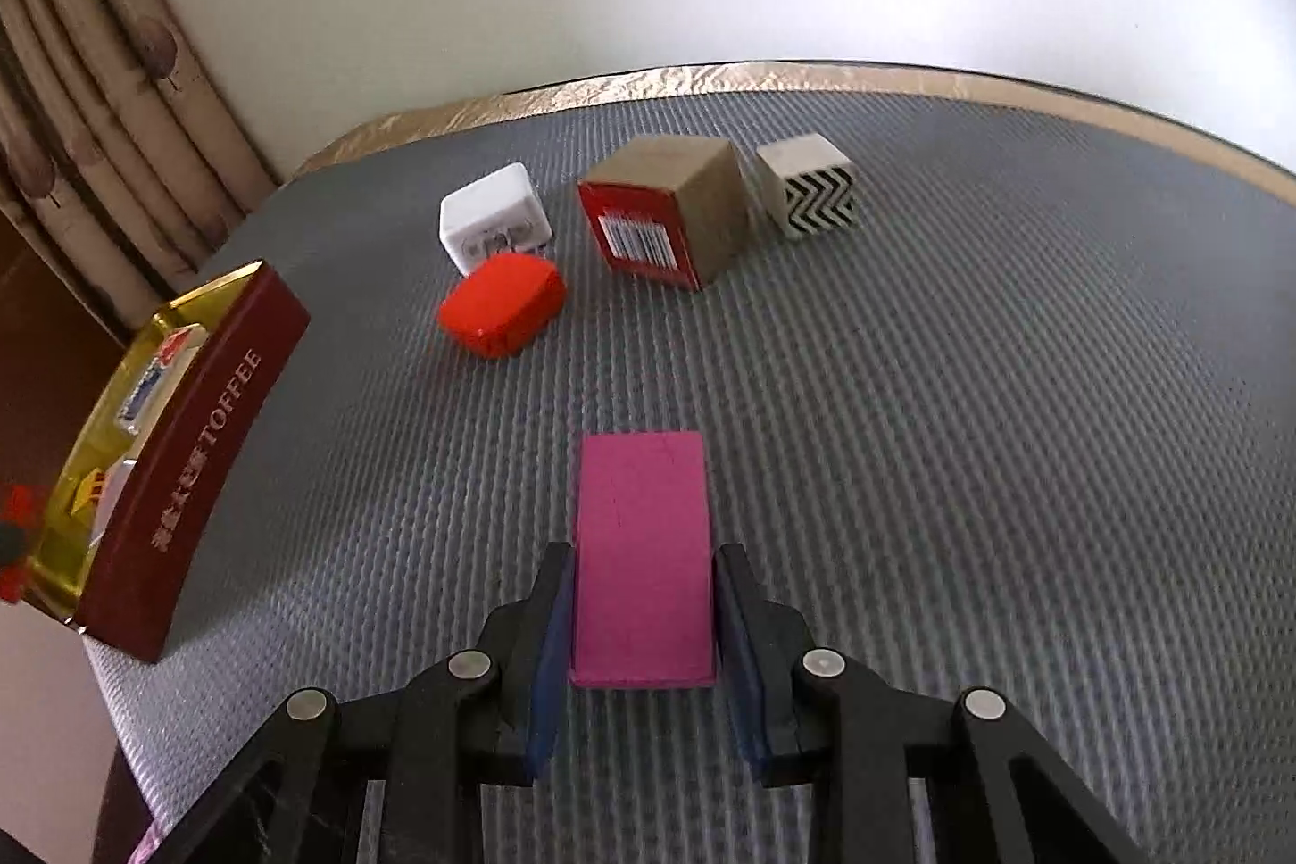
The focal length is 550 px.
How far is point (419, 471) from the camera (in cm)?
18.4
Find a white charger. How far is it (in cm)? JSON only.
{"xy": [490, 220], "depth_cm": 22.7}
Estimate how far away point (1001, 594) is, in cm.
11.1
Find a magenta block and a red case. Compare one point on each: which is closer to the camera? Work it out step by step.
Magenta block: pixel (641, 553), depth ≈ 11.8 cm
Red case: pixel (503, 304), depth ≈ 20.2 cm
Depths: 11.8 < 20.2
Answer: magenta block
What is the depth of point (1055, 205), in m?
0.177
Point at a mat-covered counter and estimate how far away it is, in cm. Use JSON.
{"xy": [1003, 438], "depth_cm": 13.3}
